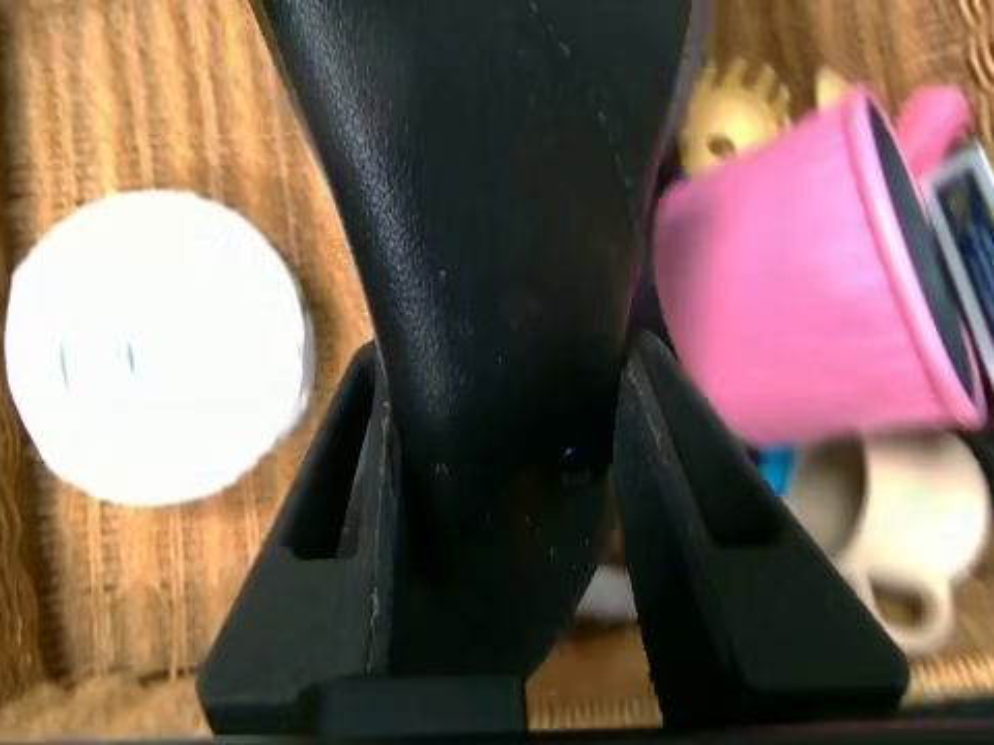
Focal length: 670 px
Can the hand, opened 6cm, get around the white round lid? No.
